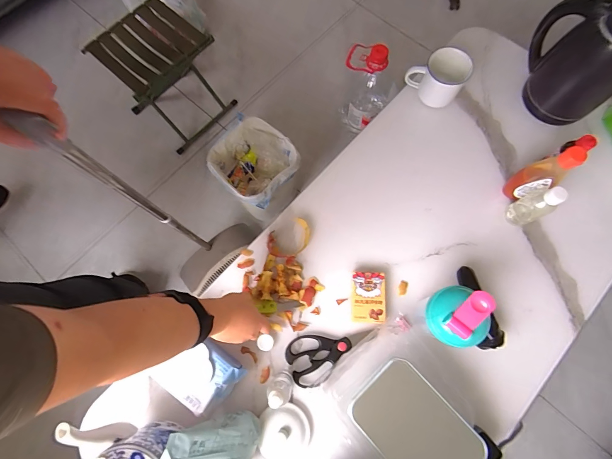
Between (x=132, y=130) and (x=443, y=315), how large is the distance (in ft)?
4.01

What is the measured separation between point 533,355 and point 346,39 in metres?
1.21

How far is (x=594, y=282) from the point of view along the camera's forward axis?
0.72 meters

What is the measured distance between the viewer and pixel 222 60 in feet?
4.05

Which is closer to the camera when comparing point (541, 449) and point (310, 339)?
point (310, 339)

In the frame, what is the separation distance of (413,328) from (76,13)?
1.83 m

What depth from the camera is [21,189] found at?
3.898 feet

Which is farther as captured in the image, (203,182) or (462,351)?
(203,182)

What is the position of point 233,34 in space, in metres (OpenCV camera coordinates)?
(-0.287, -0.776, 1.266)

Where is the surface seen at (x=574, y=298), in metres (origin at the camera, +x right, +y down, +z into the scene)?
(0.538, 0.139, 0.639)

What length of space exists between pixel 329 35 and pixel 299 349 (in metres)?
1.19

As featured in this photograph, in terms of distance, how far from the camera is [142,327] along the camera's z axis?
1.119 ft

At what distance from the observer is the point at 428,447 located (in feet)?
1.76

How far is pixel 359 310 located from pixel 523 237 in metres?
0.38

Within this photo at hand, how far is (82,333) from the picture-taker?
0.28 m

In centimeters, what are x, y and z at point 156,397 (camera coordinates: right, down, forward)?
(-27.8, 31.3, 59.2)

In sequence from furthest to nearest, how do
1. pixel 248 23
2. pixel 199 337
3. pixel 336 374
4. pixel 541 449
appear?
1. pixel 248 23
2. pixel 541 449
3. pixel 336 374
4. pixel 199 337

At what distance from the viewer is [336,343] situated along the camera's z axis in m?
0.61

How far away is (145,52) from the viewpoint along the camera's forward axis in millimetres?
931

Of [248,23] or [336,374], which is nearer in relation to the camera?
[336,374]

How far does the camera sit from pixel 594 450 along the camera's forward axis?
884 mm

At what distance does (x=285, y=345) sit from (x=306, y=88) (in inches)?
38.53

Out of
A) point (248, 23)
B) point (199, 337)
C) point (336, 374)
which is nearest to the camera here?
point (199, 337)
